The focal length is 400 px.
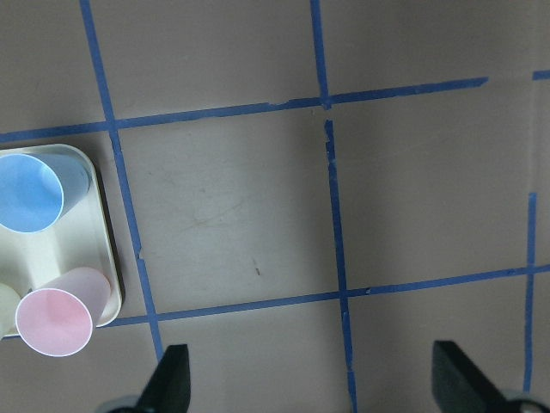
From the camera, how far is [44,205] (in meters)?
0.439

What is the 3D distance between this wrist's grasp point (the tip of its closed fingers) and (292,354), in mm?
385

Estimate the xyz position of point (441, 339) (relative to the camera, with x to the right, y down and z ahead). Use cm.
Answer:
(21.6, 17.3, 52.5)

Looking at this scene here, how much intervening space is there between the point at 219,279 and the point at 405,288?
234 millimetres

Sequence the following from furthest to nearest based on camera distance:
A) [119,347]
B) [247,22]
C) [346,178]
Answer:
[119,347] > [346,178] > [247,22]

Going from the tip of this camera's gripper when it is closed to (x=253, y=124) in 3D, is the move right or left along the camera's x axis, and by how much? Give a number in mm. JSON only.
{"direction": "left", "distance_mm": 39}

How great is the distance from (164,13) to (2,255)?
34.0 cm

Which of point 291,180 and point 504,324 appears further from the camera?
point 504,324

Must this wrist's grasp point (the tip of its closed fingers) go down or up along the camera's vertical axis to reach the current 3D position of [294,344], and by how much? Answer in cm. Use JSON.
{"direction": "down", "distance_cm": 12.0}

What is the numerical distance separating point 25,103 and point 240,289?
32.1cm

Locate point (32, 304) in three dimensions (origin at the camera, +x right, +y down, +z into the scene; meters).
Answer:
(-0.262, 0.103, 0.425)

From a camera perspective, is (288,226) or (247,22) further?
(288,226)

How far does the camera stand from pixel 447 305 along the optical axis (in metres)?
0.514

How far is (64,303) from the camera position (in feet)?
1.575

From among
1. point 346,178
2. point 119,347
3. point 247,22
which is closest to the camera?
point 247,22

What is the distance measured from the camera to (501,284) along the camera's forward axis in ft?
1.672

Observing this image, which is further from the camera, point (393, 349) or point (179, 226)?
point (393, 349)

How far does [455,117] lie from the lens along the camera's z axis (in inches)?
18.01

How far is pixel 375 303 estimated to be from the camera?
50.9 centimetres

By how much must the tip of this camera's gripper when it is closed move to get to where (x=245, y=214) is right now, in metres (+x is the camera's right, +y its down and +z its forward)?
(-0.051, -0.050, 0.315)

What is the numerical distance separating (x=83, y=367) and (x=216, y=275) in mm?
215

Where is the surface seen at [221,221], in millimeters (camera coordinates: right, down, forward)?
(-67, 16, 476)

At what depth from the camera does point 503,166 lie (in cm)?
47.4

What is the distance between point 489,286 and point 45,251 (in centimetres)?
55.1

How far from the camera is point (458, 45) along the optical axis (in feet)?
1.440

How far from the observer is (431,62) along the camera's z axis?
0.442m

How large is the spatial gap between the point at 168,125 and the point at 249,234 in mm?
156
